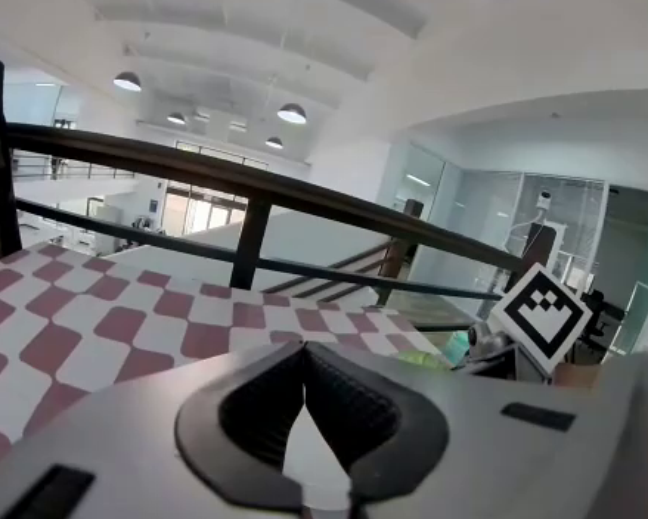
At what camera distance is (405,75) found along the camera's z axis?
2407mm

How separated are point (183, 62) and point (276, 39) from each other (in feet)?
7.534

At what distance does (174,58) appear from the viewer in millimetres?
2979

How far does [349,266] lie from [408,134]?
203.8 cm

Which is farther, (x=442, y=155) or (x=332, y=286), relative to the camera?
(x=442, y=155)

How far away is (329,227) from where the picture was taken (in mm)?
2109

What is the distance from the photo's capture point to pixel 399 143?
117.32 inches

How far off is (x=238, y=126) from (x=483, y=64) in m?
5.763

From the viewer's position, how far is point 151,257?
1436 millimetres

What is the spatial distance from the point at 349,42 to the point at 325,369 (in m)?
4.176

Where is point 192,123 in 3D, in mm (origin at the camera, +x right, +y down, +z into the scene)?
(-3615, -3766, 4867)

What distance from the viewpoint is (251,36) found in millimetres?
2514

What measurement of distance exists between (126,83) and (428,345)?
16.127 feet

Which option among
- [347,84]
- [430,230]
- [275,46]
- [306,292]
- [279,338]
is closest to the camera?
[279,338]

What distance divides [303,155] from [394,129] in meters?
3.742

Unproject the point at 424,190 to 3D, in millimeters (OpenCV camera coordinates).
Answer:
(1756, -1158, 3608)

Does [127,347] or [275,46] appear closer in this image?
[127,347]

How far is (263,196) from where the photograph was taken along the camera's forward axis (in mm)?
502

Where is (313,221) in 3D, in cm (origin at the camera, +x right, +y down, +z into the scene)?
(-9.4, -34.9, 203.8)

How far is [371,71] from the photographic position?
312.0cm

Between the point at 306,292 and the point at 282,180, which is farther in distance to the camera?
the point at 306,292

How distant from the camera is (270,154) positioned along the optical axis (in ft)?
18.733

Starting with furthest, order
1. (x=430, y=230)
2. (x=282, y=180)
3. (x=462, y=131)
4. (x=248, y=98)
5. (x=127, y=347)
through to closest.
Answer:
(x=248, y=98)
(x=462, y=131)
(x=430, y=230)
(x=282, y=180)
(x=127, y=347)
